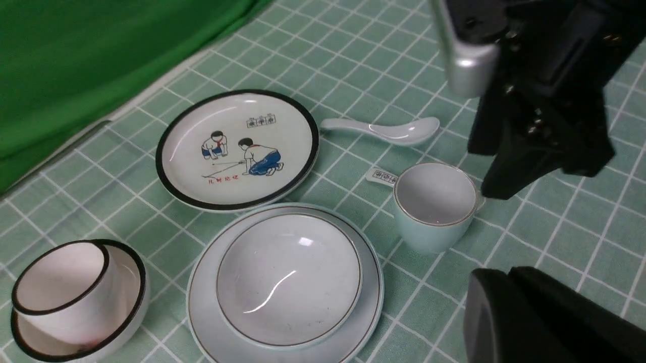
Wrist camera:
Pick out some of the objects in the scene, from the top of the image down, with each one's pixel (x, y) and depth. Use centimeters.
- white ceramic spoon: [417, 131]; 53.2 cm
- black-rimmed white plate: [239, 150]; 54.8 cm
- light green cup: [437, 203]; 44.4 cm
- white bowl: [286, 281]; 43.3 cm
- black-rimmed white cup: [72, 293]; 39.2 cm
- white bowl: [39, 346]; 36.7 cm

